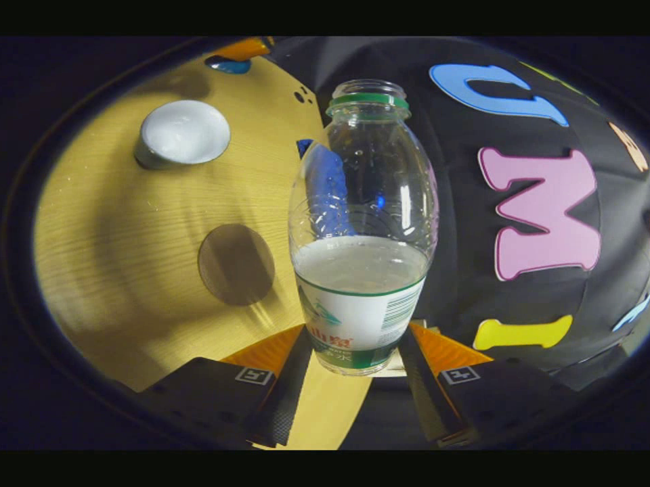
Looking at this photo, what's the depth of the point at <313, 283>, in m?

0.089 m.

Give me the range from the camera to the point at <334, 212>. Measure in m.

0.079 m.

So how far away from us is the point at <309, 212> in this picture, in m?

0.084 m.

what's the gap in depth from the point at <378, 202> to the point at <314, 327>
Measure in m.

0.035 m.

Say the depth of the point at <354, 245>. Measure in m.

0.080 m.

